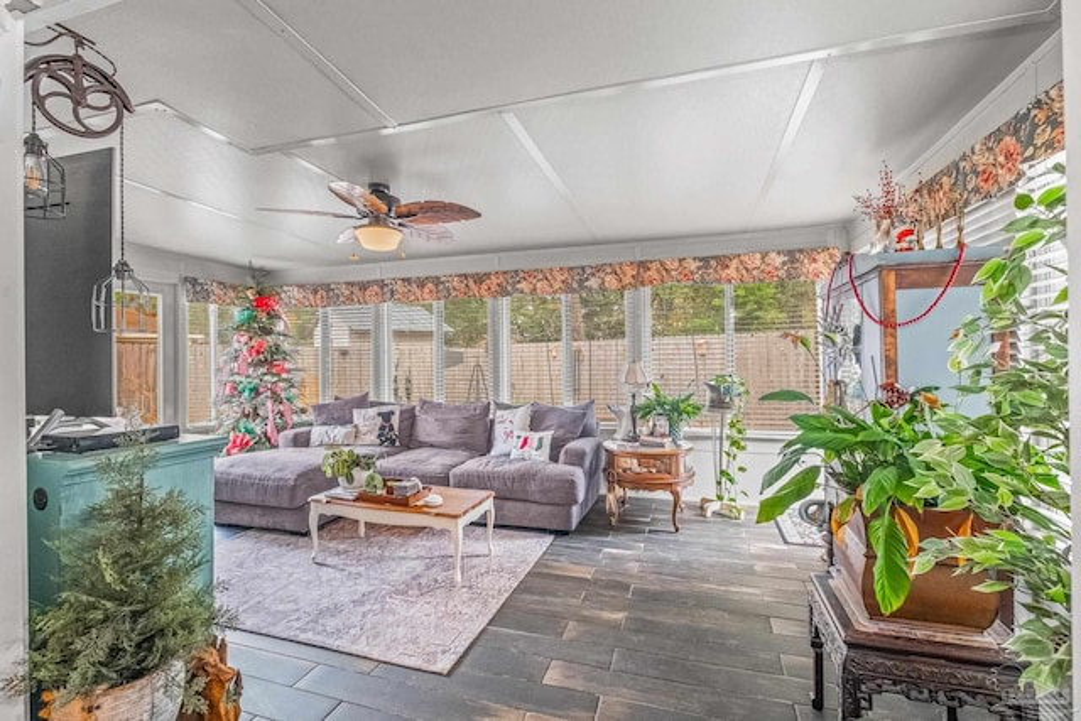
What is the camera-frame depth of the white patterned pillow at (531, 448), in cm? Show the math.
Edges: (511, 446), (551, 446)
True size across the line of sight ≈ 34.5 cm
Apparent size = 551 - 511 = 40 px
Focal length ≈ 480 px
Depth = focal length · true size / apparent size = 480 · 34.5 / 40 = 414.0 cm
